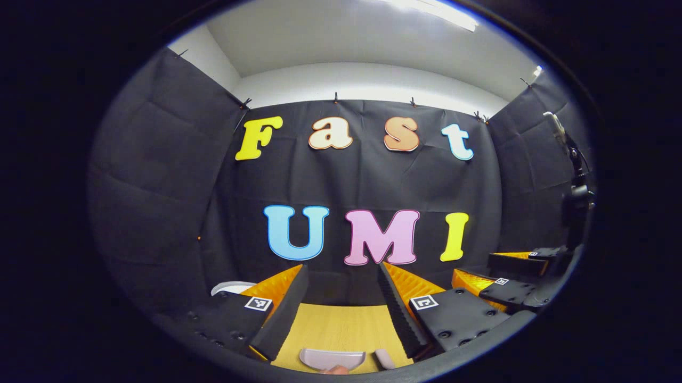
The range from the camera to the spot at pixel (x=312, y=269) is 51.8 cm.
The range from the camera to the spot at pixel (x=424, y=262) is 48.5 cm.
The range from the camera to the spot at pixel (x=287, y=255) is 53.6 cm.
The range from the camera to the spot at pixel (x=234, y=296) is 6.1 cm.
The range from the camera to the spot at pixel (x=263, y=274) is 52.3 cm.
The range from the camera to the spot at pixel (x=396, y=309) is 6.7 cm.
